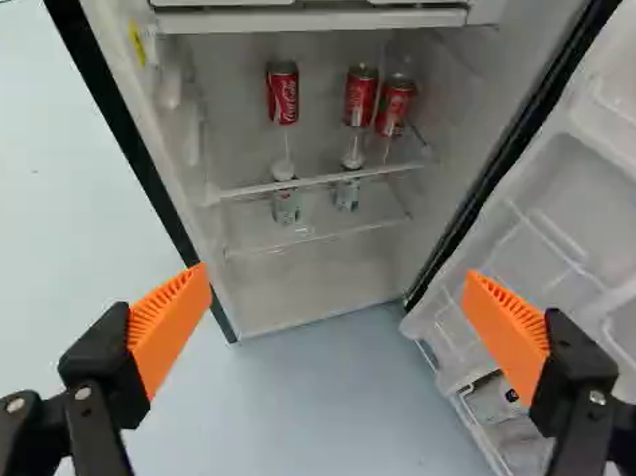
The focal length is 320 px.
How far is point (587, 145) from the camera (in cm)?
28.6
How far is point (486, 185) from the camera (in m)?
0.49
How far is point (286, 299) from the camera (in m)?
0.72
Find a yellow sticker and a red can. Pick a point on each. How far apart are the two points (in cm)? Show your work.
Yellow sticker: at (132, 26), depth ≈ 24.9 cm
Red can: at (281, 75), depth ≈ 53.0 cm
Difference in the image plane ≈ 9.7 cm
Depth difference = 53.0 - 24.9 = 28.1 cm
Total distance = √(difference in the image plane² + depth difference²) = √(9.7² + 28.1²) = 29.7 cm
